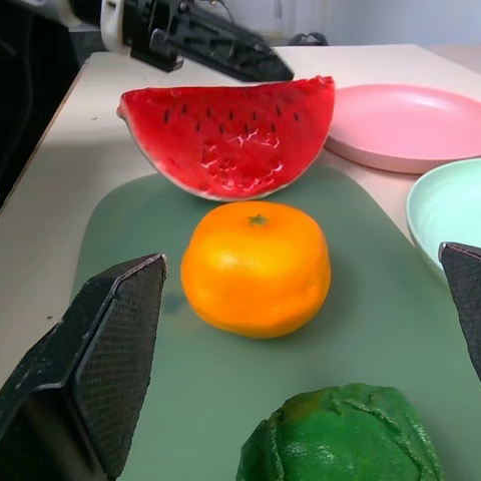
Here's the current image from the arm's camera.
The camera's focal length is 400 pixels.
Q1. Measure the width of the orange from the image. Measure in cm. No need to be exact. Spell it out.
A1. Seven centimetres

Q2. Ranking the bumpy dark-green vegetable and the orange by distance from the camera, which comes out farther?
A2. The orange

